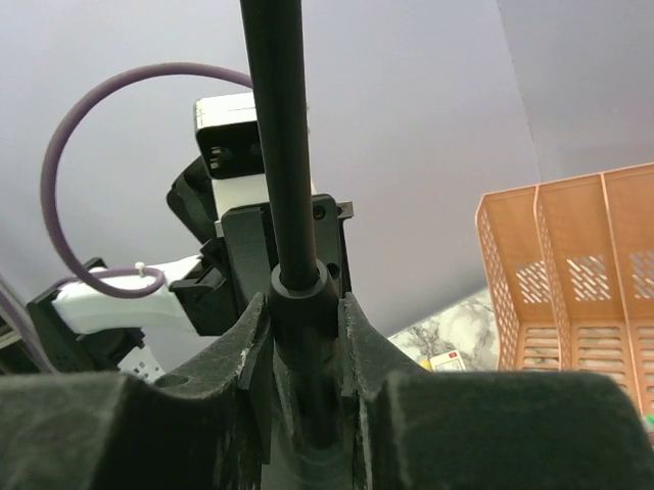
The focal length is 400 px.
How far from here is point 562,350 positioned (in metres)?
0.588

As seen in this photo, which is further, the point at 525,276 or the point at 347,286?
the point at 525,276

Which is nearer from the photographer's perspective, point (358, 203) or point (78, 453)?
point (78, 453)

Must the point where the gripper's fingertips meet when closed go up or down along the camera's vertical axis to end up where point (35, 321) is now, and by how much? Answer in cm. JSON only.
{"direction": "down", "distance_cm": 6.0}

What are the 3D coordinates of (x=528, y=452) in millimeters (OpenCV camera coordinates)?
(15, 16, 30)

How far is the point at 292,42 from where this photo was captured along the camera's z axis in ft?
0.254

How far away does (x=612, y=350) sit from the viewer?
613mm

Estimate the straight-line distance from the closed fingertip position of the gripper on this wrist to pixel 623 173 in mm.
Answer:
559

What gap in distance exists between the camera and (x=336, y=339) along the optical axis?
12.9cm

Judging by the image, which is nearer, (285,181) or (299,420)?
(285,181)

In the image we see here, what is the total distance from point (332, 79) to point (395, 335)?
53.0cm

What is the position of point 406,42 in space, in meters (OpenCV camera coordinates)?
(0.139, -0.376, 0.727)

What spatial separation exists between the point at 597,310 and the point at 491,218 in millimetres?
237

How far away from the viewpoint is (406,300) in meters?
0.902

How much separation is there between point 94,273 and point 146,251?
329 mm

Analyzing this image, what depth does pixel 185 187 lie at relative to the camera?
0.288m

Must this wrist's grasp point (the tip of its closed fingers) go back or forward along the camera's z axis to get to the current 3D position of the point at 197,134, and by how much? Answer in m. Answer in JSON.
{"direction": "forward", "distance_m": 0.052}

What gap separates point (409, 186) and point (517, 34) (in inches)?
13.49

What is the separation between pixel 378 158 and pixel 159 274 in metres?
0.524

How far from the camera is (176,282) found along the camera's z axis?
34.9 cm

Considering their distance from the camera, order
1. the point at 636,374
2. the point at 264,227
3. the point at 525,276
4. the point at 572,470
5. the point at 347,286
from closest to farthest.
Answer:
the point at 572,470
the point at 264,227
the point at 347,286
the point at 636,374
the point at 525,276

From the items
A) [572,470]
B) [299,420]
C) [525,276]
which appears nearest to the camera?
[572,470]

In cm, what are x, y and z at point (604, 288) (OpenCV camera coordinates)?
(43.6, 6.4, 62.9)

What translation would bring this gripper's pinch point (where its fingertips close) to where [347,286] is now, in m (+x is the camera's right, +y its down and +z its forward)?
(0.016, 0.003, 0.090)

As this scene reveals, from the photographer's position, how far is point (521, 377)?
0.034 m

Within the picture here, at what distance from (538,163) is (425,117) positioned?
28.7 centimetres

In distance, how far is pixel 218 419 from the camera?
0.048 metres
